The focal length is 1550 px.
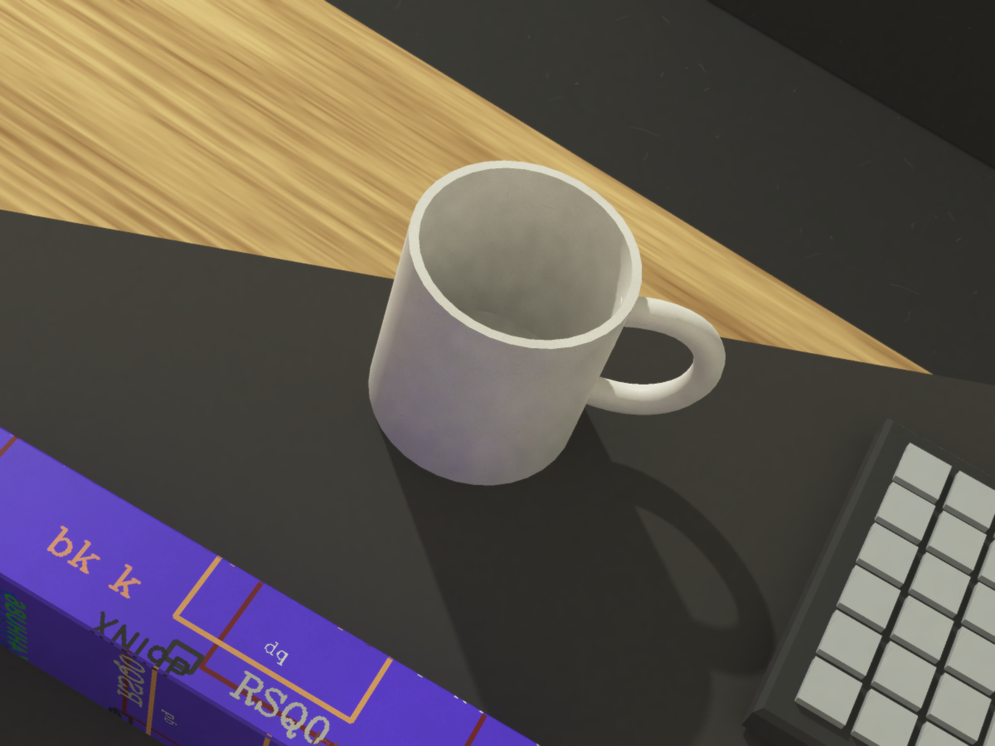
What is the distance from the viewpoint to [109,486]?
47.1 centimetres

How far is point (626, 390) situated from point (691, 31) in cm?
133.8

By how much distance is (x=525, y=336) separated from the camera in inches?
21.03

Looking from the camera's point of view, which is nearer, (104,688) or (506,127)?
(104,688)

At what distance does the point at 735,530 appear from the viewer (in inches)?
20.18

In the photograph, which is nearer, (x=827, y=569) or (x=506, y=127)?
(x=827, y=569)

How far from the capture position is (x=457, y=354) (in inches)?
17.69

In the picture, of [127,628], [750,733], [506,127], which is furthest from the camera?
[506,127]

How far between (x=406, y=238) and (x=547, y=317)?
0.083 m

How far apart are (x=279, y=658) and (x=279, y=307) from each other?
155 mm

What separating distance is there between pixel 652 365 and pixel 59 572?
227 mm

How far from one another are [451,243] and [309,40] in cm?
14.5

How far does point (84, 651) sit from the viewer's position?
408 mm

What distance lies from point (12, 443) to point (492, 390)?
0.136m

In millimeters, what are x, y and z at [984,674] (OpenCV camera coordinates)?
(152, 94, 482)

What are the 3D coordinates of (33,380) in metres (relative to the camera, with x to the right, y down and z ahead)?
(-0.146, 0.002, 0.486)

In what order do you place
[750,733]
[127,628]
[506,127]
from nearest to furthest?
[127,628]
[750,733]
[506,127]

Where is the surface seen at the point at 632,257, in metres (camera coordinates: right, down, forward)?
(0.041, -0.035, 0.467)

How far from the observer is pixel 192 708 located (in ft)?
1.313

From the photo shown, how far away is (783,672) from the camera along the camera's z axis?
1.541 feet

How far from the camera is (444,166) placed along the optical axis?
1.895ft

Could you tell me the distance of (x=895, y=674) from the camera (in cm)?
47.5
